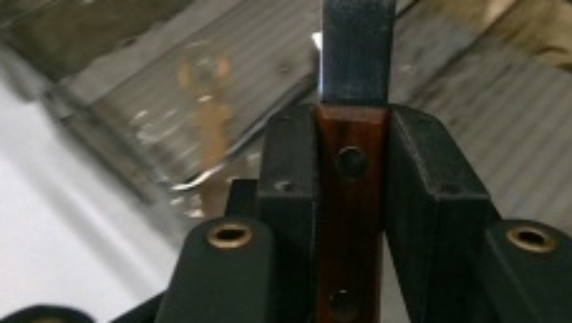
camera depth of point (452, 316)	0.075 m
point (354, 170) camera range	0.095 m
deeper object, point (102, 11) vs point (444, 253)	point (102, 11)
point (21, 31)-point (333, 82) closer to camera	point (333, 82)
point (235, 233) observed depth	0.071 m
